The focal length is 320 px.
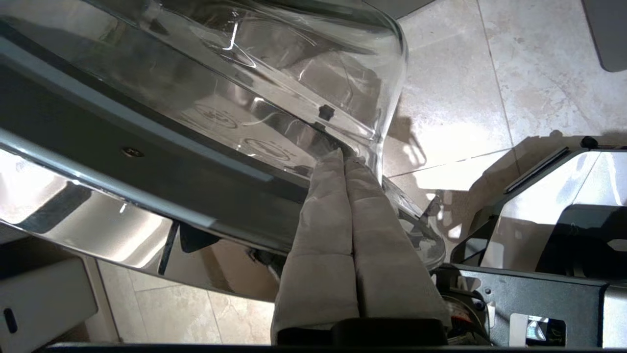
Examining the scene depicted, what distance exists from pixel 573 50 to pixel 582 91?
9.4 cm

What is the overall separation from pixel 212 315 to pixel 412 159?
2.873ft

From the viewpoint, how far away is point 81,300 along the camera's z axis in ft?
3.989

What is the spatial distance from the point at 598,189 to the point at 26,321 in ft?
5.188

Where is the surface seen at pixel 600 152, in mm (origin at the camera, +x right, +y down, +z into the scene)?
(465, -44, 506)

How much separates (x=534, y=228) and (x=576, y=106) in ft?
1.170

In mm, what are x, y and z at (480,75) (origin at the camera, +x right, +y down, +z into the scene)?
(406, -251, 759)

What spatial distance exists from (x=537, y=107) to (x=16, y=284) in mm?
1589

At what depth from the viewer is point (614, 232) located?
517 millimetres

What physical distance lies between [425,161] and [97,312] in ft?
4.525

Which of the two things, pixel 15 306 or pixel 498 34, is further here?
pixel 15 306

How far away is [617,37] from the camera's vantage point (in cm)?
64.9

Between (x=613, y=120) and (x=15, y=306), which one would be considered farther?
(x=15, y=306)

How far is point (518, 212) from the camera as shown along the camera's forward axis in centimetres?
56.0

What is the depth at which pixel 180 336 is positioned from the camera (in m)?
1.204

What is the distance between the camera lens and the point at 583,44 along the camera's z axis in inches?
27.38

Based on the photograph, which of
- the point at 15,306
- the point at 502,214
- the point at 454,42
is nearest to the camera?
the point at 502,214

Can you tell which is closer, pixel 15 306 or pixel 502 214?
pixel 502 214

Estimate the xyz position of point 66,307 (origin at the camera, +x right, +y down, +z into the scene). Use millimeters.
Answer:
(-900, 470, 1167)

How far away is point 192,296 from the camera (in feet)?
3.812

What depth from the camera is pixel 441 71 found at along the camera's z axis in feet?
2.574

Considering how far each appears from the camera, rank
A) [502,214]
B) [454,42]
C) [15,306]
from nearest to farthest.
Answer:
[502,214], [454,42], [15,306]

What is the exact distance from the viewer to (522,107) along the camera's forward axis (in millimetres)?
739
